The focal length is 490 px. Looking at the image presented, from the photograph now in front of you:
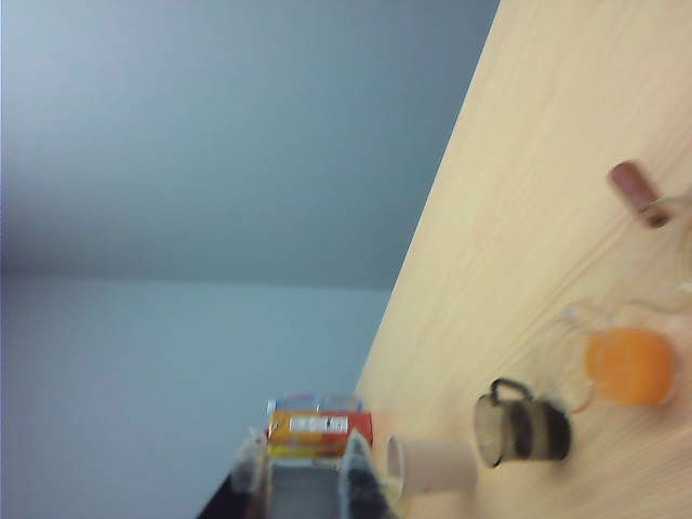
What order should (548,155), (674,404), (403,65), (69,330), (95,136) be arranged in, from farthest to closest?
(69,330)
(95,136)
(403,65)
(548,155)
(674,404)

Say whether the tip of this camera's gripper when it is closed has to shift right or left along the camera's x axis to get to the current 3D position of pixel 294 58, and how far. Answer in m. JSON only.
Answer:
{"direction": "left", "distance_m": 0.170}

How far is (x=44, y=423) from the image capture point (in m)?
2.081

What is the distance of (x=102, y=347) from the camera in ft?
7.634

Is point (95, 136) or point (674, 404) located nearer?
point (674, 404)

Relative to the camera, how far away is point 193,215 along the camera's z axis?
2.131m

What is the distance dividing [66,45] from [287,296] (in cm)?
151.7

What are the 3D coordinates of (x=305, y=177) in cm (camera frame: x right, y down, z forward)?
(-18.6, -31.9, 195.6)

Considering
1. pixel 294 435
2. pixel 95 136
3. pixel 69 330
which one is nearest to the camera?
pixel 294 435

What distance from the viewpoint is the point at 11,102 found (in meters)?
1.641

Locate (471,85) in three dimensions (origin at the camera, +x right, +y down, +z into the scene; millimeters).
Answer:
(154, -221, 634)

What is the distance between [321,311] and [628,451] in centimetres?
229.2

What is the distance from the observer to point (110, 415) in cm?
212.5

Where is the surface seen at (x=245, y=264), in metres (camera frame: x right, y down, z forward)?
(-0.531, 0.032, 2.455)

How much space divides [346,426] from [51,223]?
1.772 m

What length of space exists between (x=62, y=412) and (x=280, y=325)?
101.2 centimetres

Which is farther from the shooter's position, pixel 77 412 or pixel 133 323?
pixel 133 323

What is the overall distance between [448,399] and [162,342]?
201.7 cm

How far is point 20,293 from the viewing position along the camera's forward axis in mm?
2485

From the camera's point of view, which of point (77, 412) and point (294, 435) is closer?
point (294, 435)

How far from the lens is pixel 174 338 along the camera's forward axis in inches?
94.32

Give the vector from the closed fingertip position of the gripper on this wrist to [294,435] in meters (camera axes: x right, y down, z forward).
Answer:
(-0.113, 0.338, 0.946)

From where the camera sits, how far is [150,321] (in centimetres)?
244.4

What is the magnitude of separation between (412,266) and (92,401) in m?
1.901

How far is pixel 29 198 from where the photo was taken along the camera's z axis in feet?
6.650

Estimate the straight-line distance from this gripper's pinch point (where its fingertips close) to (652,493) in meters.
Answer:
0.318

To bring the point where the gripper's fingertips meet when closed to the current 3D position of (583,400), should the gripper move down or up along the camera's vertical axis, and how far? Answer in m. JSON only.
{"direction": "down", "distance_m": 0.075}
